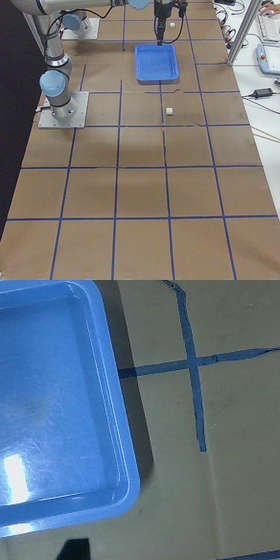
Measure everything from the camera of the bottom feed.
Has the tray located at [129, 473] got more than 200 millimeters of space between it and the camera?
Yes.
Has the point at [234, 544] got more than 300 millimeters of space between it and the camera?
Yes.
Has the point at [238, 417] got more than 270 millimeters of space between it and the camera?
Yes.
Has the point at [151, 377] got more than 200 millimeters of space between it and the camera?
Yes.
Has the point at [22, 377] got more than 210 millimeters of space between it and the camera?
Yes.
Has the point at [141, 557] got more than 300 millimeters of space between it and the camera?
Yes.
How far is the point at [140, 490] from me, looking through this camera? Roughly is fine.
519 millimeters.
